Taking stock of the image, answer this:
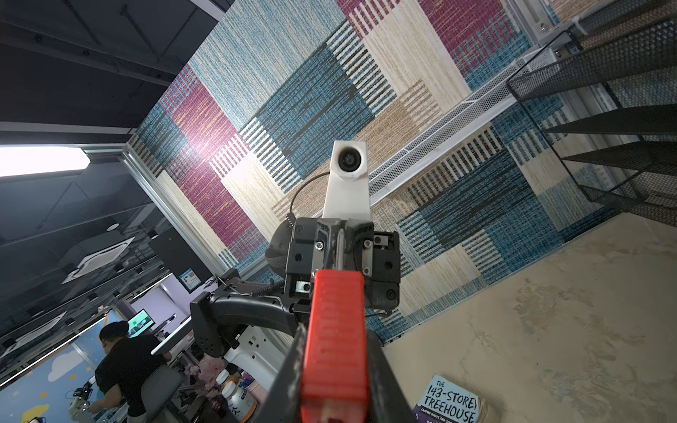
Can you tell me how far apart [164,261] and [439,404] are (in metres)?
0.928

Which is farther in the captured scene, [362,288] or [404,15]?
[404,15]

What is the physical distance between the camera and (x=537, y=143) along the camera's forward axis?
0.579 meters

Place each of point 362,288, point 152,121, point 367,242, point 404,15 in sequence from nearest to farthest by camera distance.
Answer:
point 362,288
point 367,242
point 404,15
point 152,121

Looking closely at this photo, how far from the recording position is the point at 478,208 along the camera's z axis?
635 mm

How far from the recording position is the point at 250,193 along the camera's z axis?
72.4 cm

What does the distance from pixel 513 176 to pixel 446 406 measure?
0.513m

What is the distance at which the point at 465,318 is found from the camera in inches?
22.78

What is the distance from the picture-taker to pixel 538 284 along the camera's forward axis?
0.521m

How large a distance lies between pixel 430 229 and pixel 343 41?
512mm

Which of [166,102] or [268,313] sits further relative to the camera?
[166,102]

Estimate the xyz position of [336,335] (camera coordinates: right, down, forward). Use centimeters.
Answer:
(0.1, 4.1, 8.3)

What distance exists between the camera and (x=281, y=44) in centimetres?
61.0

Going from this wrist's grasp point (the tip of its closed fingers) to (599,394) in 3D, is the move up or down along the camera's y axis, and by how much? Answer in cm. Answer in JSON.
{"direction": "down", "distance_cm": 19.1}

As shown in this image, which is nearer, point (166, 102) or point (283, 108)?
point (283, 108)

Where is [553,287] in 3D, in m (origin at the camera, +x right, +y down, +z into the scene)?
(0.455, 0.154, 0.496)

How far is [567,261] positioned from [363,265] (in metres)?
0.583

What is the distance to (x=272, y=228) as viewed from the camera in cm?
74.1

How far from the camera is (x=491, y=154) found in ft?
1.970

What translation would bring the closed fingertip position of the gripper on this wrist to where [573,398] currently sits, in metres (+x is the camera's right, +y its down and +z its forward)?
(0.347, 0.208, 0.250)

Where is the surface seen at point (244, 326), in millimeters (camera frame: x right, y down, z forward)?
(-173, 212, 458)

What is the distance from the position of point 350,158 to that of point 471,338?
0.519 metres

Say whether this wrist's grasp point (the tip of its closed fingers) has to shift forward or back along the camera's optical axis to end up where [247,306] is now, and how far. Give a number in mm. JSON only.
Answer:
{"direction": "forward", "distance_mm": 276}

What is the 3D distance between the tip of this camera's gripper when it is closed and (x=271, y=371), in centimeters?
42.9

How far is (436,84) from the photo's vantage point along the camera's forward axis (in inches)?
22.88

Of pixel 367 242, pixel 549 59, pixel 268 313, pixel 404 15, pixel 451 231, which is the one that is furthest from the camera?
pixel 451 231

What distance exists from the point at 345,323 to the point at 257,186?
678 mm
